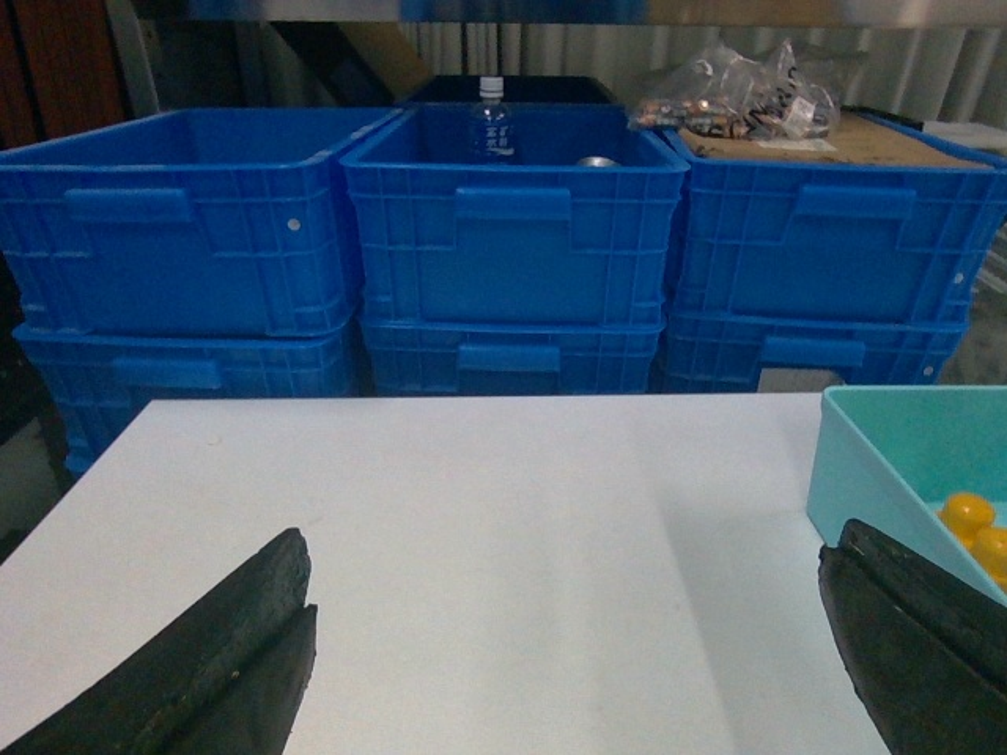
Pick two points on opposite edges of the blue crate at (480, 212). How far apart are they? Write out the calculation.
Real size ≈ 28.4 cm
Endpoints: (358, 210), (671, 217)
Size in pixels = √((671 - 358)² + (217 - 210)²) = 313 px
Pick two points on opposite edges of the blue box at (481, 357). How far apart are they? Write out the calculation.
Real size ≈ 29.0 cm
Endpoints: (370, 357), (653, 357)
Size in pixels = 653 - 370 = 283 px
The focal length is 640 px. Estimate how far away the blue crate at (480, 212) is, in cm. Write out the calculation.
Distance from the camera = focal length · real size / size in pixels = 640 · 28.4 / 313 = 58.1 cm
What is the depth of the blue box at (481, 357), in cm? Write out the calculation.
Distance from the camera = focal length · real size / size in pixels = 640 · 29.0 / 283 = 65.6 cm
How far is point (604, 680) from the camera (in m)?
0.350
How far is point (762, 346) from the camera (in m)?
0.666
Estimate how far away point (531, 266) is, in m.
0.602
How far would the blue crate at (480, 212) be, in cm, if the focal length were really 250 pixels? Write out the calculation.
Distance from the camera = focal length · real size / size in pixels = 250 · 28.4 / 313 = 22.7 cm
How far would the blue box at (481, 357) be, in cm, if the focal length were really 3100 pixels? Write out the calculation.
Distance from the camera = focal length · real size / size in pixels = 3100 · 29.0 / 283 = 317.7 cm
